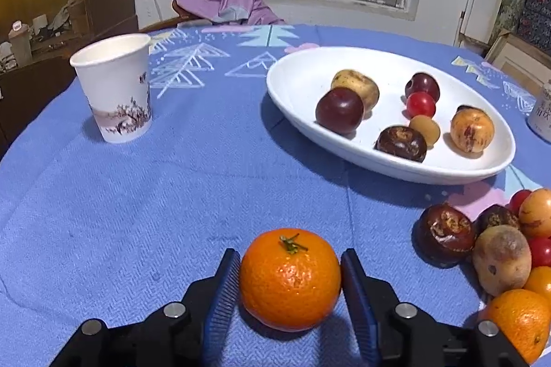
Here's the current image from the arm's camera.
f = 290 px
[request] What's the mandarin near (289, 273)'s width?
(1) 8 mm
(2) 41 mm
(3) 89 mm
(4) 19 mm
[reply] 2
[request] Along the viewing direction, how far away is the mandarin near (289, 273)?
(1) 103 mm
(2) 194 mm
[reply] 1
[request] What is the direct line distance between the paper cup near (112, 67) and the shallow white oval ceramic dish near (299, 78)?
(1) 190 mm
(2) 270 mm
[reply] 1
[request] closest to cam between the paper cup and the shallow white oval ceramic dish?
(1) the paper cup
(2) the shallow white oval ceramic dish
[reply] 1
